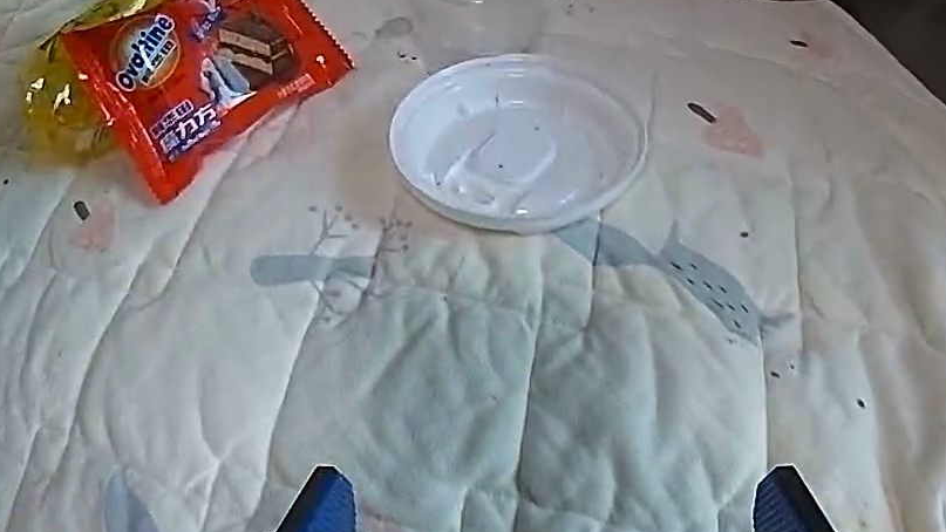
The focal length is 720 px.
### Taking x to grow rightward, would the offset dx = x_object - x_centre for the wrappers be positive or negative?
negative

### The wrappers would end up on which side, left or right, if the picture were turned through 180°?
right

